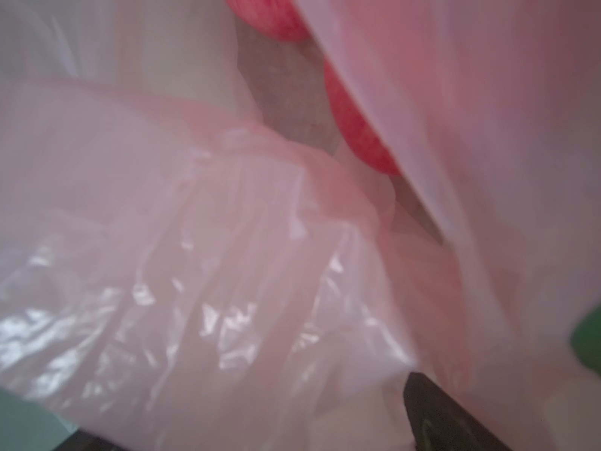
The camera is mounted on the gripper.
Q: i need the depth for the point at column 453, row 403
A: 3.0 in
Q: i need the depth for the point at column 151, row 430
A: 3.0 in
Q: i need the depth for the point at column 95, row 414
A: 3.2 in
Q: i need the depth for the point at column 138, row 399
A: 3.0 in
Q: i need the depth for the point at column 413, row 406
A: 3.5 in
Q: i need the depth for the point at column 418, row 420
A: 3.4 in
